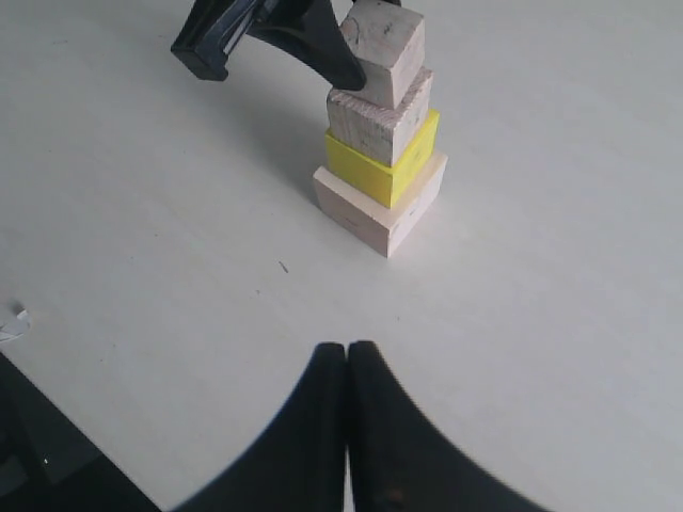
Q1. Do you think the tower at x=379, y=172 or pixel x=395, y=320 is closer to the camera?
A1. the tower at x=379, y=172

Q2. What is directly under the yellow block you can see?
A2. A pale wooden block

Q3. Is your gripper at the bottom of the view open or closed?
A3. Closed

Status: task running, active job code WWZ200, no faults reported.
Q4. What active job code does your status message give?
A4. The active job code is WWZ200.

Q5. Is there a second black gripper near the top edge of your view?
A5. Yes, there is

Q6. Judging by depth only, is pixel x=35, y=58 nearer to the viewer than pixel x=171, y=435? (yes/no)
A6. no

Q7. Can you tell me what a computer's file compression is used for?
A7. File compression makes files smaller so they take up less storage and transfer faster.

